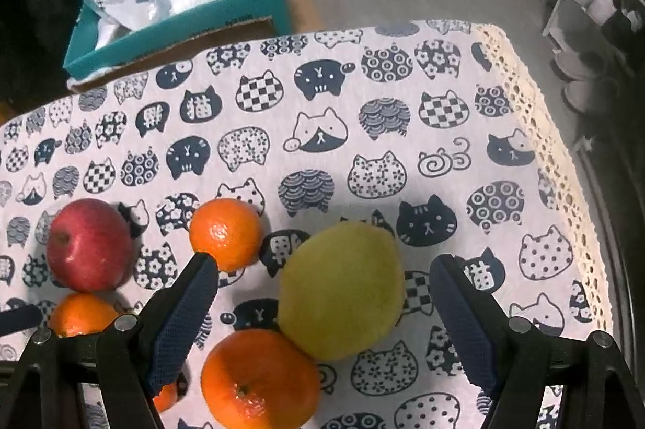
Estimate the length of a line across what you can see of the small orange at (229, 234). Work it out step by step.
True span ≈ 4.7 cm
Edges: (190, 224), (262, 244)
Span in pixels = √((262 − 190)² + (244 − 224)²) = 75 px
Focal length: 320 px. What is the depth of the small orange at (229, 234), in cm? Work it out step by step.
Depth = focal length × true span ÷ span in pixels = 320 × 4.7 ÷ 75 = 20.1 cm
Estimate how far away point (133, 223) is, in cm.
23.2
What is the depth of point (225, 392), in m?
0.13
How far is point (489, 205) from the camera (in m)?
0.20
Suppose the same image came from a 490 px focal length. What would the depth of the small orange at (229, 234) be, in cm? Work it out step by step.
Depth = focal length × true span ÷ span in pixels = 490 × 4.7 ÷ 75 = 30.7 cm
